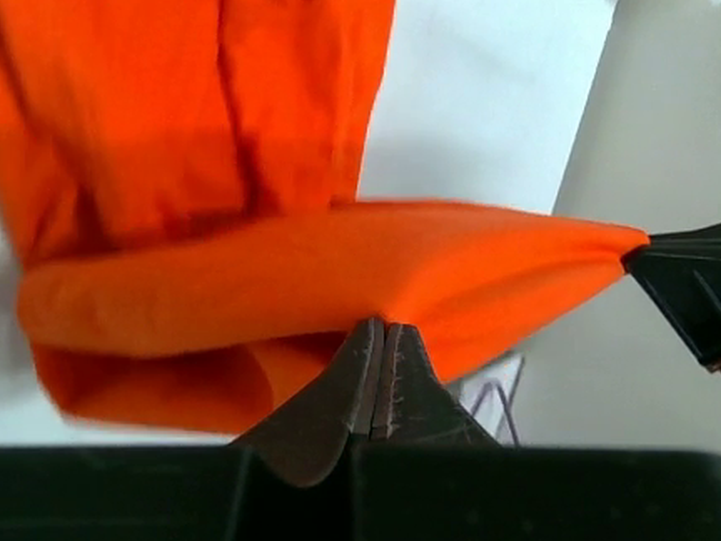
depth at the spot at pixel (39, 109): 23.9 cm
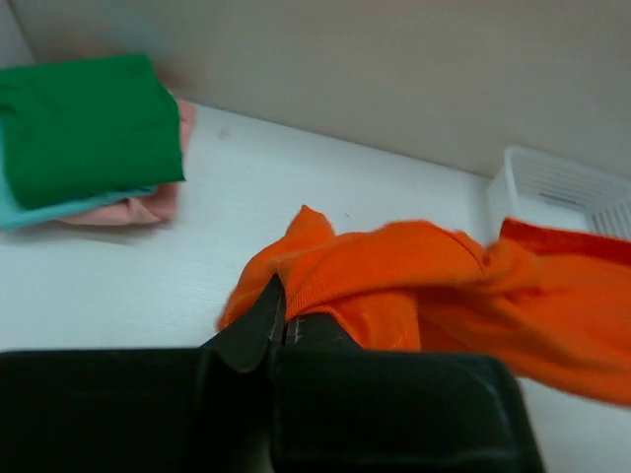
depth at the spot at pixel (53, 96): 49.6 cm
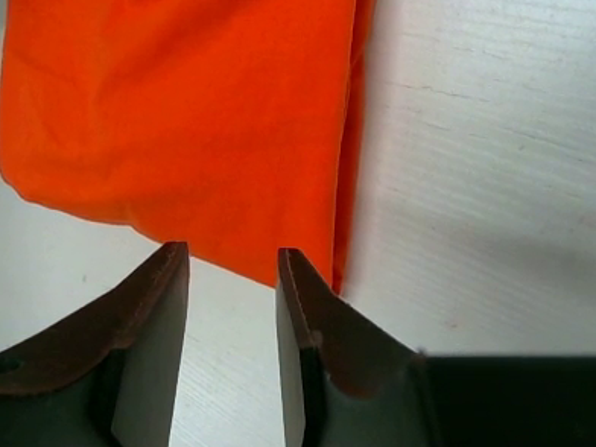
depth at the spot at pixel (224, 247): 28.6 cm
